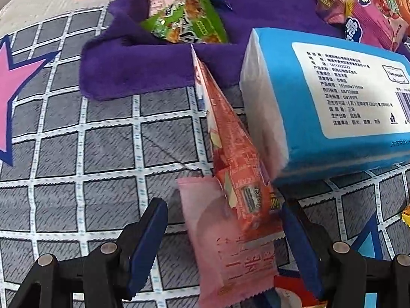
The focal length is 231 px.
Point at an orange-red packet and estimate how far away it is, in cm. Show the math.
Pixel: (232, 153)
Edges: (212, 150), (249, 136)
Size in the image = sqrt((249 - 212)^2 + (150 - 136)^2) = 40 px
Real size: about 2.2 cm
Depth = focal length * real size / size in the image = 231 * 2.2 / 40 = 12.7 cm
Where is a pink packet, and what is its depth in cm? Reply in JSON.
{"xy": [228, 247], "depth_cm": 10.2}
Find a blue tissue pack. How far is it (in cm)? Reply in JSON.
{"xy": [337, 104], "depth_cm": 11.0}
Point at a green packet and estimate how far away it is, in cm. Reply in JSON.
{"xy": [187, 21], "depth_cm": 15.2}
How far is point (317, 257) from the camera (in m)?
0.069
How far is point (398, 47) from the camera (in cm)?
21.6
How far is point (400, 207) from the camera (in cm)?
15.0
